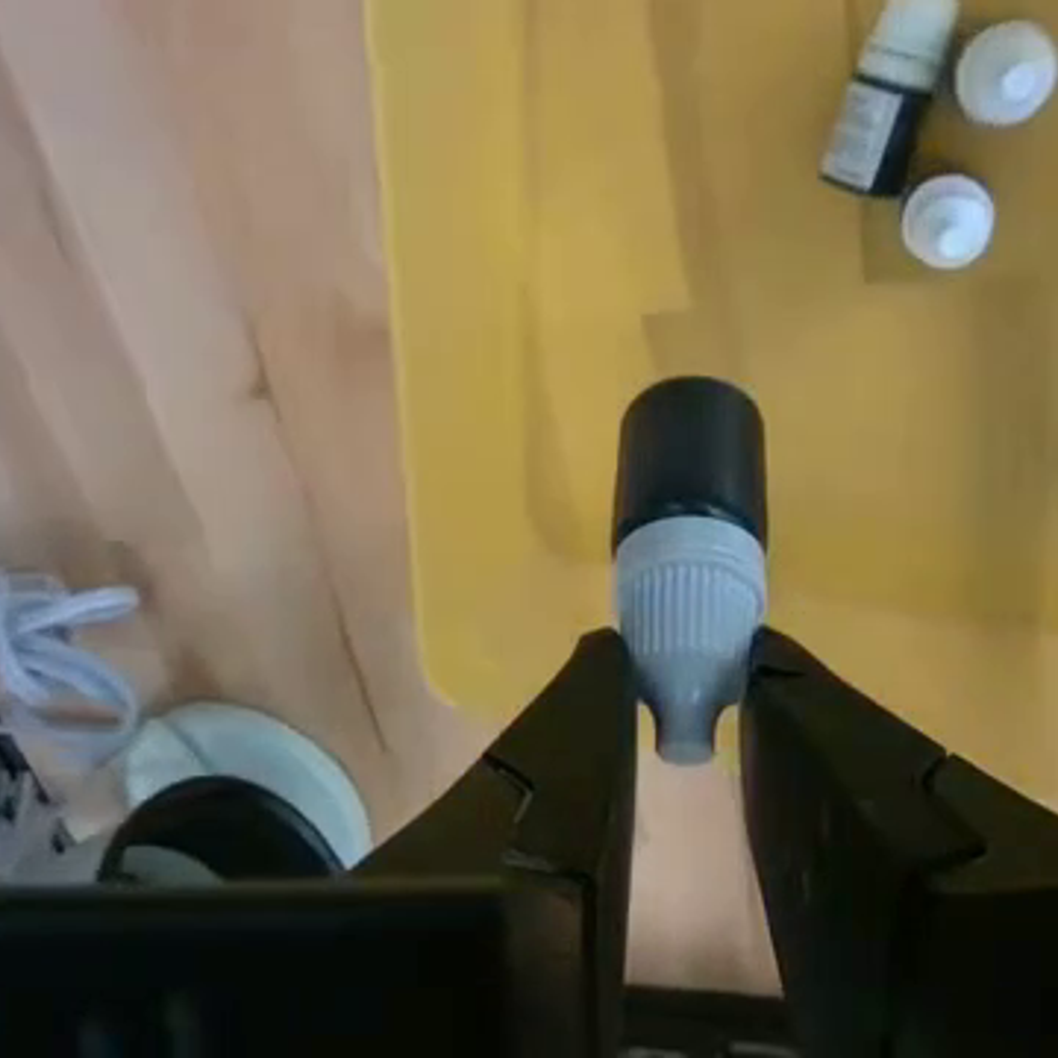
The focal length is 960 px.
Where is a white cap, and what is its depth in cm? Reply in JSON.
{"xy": [947, 224], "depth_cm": 18.6}
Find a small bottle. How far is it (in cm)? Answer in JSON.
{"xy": [900, 60], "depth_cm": 19.4}
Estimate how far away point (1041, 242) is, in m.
0.223
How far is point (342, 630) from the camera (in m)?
0.333
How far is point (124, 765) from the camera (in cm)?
36.6
